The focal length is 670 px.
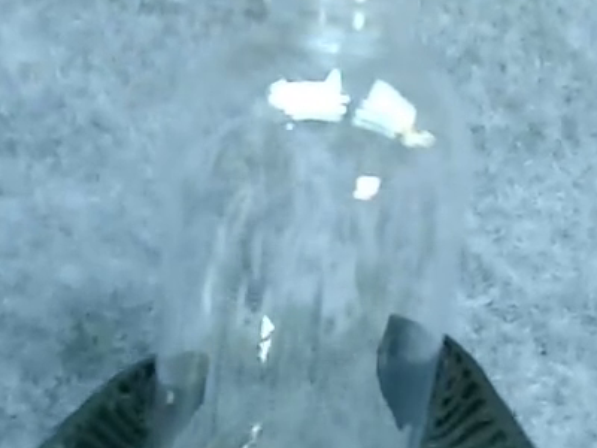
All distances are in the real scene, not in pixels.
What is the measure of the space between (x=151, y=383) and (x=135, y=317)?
0.025 meters

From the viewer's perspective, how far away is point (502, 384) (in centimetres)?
14.1

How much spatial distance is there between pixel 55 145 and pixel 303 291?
5.8 cm

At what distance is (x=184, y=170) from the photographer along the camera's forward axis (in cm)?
13.0

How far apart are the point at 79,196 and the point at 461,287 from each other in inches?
3.18

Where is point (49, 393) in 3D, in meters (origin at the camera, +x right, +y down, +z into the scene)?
(-0.047, 0.032, 0.129)

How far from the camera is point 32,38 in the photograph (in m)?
0.139

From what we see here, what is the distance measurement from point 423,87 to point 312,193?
36 millimetres

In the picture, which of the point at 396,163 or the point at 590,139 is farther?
the point at 590,139

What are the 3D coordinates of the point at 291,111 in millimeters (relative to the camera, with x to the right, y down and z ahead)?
(-1, -22, 130)

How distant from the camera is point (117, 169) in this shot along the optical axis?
137 mm

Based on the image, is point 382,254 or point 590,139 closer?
point 382,254

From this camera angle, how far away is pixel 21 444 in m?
0.128

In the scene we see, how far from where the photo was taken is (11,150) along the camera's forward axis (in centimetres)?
13.5

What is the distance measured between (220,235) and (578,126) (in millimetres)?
87

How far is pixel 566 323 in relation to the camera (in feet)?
0.476

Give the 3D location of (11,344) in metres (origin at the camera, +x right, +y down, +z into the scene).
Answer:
(-0.055, 0.023, 0.130)

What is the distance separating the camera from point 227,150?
0.420ft

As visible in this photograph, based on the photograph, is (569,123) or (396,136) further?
(569,123)

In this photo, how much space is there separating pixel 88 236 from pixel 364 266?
55mm

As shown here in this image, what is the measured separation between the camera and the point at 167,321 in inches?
5.00
